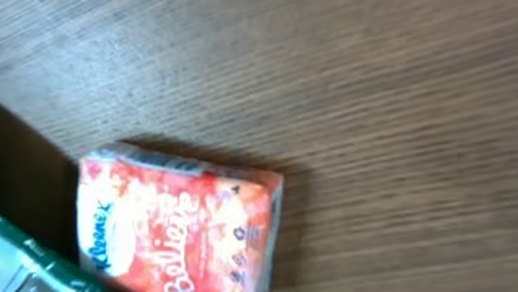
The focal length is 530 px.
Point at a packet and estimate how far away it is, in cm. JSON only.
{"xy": [175, 212], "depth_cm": 19.1}
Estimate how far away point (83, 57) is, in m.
0.21
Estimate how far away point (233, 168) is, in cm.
19.5
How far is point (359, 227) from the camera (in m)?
0.20
